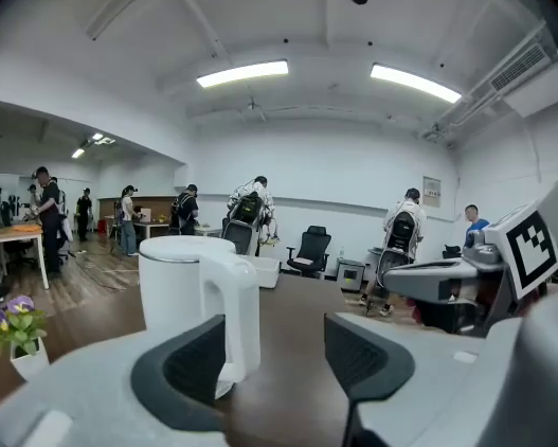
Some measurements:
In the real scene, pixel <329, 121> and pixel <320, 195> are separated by 1.44 m, point to point.
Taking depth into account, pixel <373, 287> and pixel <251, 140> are 3.29 m apart.
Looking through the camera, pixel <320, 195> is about 2.78 m away.
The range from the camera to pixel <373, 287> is 1.92 m.
